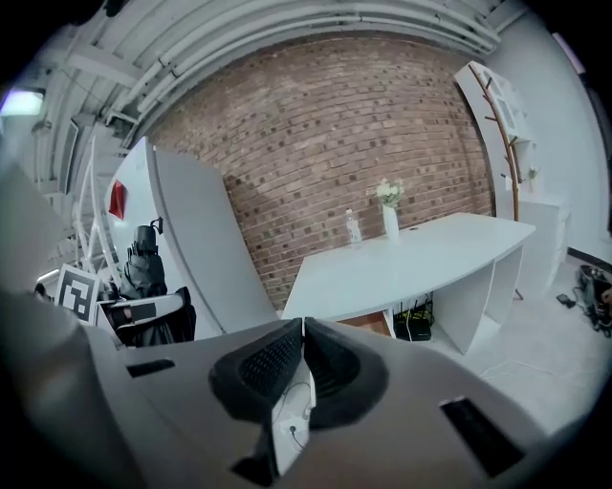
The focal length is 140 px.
[request] What's farther from the viewpoint: point (228,176) or the desk seen at (421,253)?
[reply] Point (228,176).
[request] which of the bottle seen at (354,226) and point (405,258) does the camera see from farther away
[reply] The bottle seen at (354,226).
[request] Guess how far the brick wall seen at (315,125) is from the lens. Use cm.
[reply] 73.2 centimetres.
[request] Estimate the distance between the camera and point (303,148). Use cm.
[reply] 77.7 centimetres.
